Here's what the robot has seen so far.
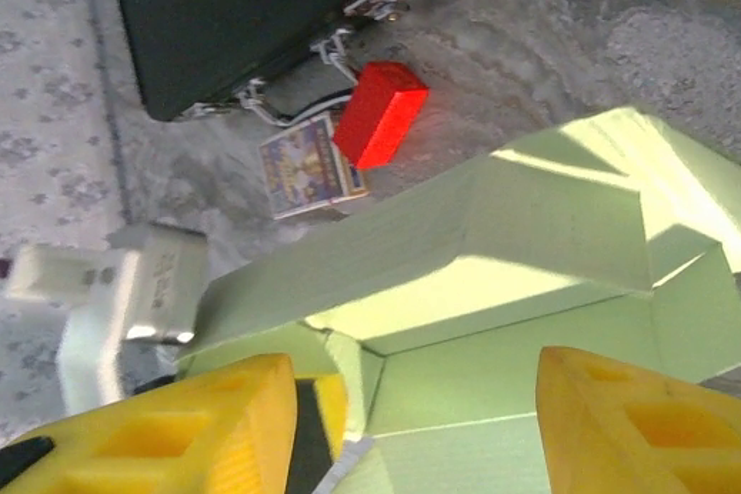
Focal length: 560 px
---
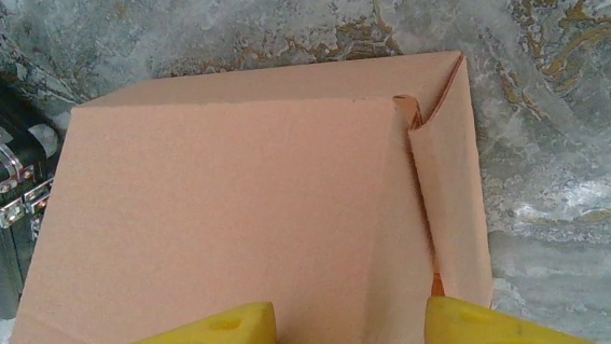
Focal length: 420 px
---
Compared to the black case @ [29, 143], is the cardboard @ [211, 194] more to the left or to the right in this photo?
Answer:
Right.
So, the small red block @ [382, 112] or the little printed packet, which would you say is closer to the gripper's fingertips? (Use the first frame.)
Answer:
The small red block.
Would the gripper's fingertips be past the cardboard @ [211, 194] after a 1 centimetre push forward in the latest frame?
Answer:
No.
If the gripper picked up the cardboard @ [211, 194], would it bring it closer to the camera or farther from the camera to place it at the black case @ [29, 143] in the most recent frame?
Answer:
Farther.
